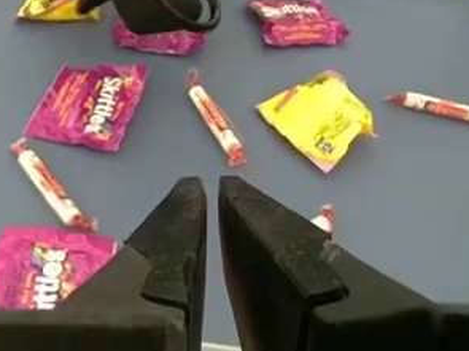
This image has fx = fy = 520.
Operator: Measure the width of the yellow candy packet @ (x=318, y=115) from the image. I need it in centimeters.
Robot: The yellow candy packet @ (x=318, y=115) is roughly 5.9 cm across.
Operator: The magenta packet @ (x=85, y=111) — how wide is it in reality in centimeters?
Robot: In reality, the magenta packet @ (x=85, y=111) is 7.1 cm wide.
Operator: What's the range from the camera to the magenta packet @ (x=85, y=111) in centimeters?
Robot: Relative to the camera, the magenta packet @ (x=85, y=111) sits at a depth of 38.8 cm.
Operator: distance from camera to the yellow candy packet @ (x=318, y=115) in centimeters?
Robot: The scene depth at the yellow candy packet @ (x=318, y=115) is 38.1 cm.
